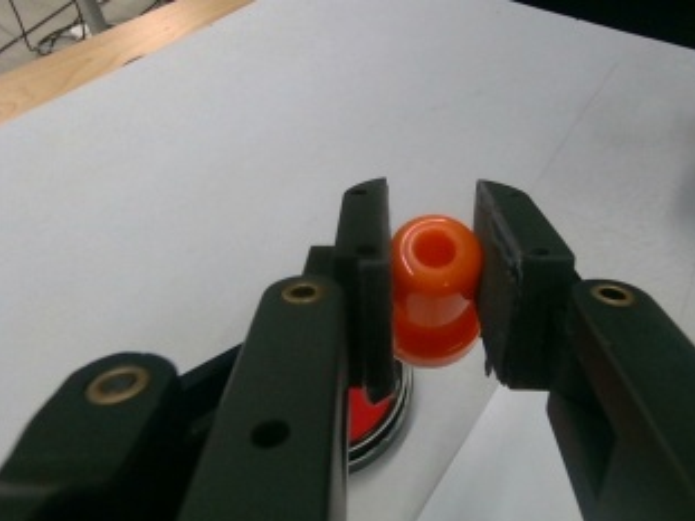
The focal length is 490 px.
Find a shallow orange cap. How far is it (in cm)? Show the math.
Location: (434, 247)
Endpoints: (436, 218), (436, 365)
Size in pixels = 365 - 218 = 147 px
Physical size ≈ 3.2 cm
Distance = focal length * physical size / size in pixels = 490 * 3.2 / 147 = 10.7 cm
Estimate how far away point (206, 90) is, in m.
0.325
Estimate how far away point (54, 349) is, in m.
0.198
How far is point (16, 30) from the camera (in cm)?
152.1
